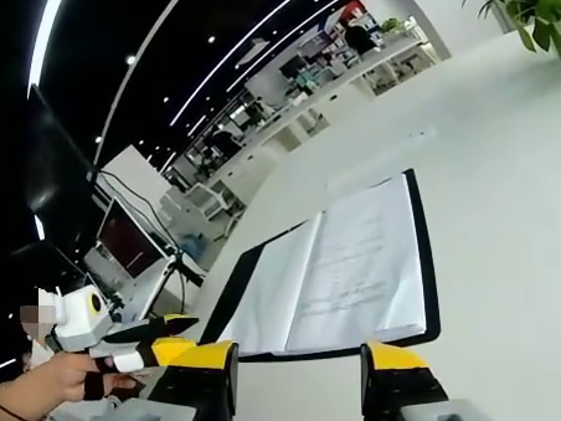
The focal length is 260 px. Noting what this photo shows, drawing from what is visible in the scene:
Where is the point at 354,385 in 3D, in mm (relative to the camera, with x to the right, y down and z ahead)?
(72, 172, 210)

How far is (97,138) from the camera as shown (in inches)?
130.12

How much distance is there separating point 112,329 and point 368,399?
33.2 centimetres

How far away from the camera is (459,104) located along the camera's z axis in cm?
45.9

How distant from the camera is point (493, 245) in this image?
0.674 ft

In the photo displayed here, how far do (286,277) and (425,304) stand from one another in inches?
10.32

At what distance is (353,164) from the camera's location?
626 mm

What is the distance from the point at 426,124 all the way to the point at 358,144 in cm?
22.9

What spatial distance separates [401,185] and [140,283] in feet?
2.747

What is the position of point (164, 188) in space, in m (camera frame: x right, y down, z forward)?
(-2.117, -0.437, 4.451)

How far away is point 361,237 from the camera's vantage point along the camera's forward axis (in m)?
0.373

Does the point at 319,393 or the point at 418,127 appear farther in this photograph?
the point at 418,127

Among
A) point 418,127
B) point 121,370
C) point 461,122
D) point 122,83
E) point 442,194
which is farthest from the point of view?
point 122,83

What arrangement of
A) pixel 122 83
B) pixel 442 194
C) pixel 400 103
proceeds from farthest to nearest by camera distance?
pixel 122 83 → pixel 400 103 → pixel 442 194

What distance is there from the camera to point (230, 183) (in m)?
3.144

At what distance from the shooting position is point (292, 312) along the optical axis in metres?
0.355

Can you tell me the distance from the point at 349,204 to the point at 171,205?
3807 mm

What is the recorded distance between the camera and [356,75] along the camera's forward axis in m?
2.151

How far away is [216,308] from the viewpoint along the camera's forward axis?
56.8cm

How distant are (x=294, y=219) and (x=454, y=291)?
45.0 centimetres

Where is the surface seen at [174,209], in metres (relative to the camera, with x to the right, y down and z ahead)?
(-1.650, -0.041, 3.847)

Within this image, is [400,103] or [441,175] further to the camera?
[400,103]

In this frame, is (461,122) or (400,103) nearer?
(461,122)
